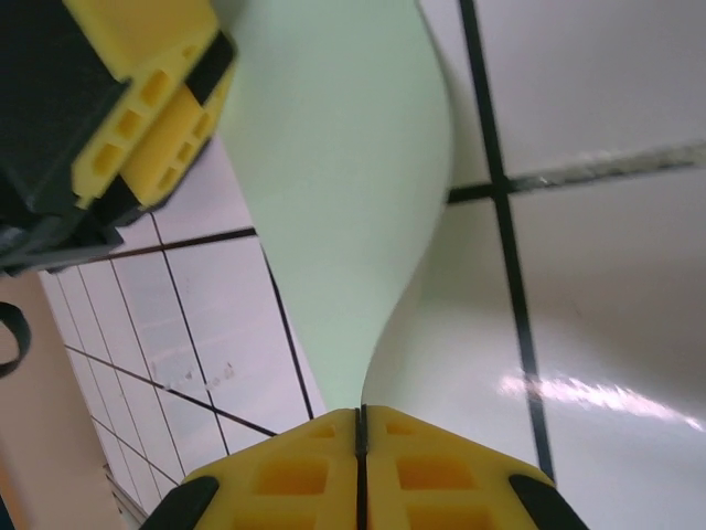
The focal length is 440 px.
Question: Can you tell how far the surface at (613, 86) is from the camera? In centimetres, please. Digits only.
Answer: 7.8

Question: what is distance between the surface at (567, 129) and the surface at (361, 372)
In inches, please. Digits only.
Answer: 3.9

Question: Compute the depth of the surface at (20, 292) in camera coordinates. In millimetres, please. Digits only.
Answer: 534

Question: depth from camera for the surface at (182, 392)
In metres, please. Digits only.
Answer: 0.291

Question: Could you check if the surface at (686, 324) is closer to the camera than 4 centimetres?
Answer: nope

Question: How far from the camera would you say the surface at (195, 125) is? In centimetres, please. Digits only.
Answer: 15.3

